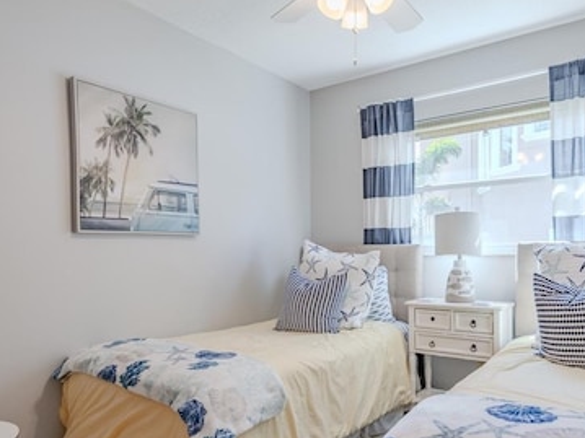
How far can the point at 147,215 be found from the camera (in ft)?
8.53

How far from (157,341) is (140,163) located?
100 cm

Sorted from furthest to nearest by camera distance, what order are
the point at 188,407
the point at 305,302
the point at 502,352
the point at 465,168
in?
1. the point at 465,168
2. the point at 305,302
3. the point at 502,352
4. the point at 188,407

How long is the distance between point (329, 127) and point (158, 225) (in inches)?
71.1

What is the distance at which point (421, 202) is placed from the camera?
3.44 metres

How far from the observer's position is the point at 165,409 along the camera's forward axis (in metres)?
1.65

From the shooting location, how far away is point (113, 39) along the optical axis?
2542 millimetres

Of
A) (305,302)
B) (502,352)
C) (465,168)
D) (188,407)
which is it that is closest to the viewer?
(188,407)

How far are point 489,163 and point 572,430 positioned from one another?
240cm

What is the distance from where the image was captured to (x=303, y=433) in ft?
6.31

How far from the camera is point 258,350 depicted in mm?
2202

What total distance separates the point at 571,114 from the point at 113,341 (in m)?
2.91

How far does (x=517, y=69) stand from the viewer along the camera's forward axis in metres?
3.03

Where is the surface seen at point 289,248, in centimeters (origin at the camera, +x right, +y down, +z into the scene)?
(-3, 25, 367)

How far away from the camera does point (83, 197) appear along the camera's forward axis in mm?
2309

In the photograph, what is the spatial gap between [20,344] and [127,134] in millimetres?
1205

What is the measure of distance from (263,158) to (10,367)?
2143 millimetres

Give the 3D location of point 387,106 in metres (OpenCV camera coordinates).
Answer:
(0.70, -0.81, 3.49)

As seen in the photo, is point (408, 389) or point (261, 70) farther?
point (261, 70)

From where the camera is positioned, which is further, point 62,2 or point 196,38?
point 196,38

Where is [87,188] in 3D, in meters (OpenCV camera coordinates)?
(-1.05, -0.15, 2.33)

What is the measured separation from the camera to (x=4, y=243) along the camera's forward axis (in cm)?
202
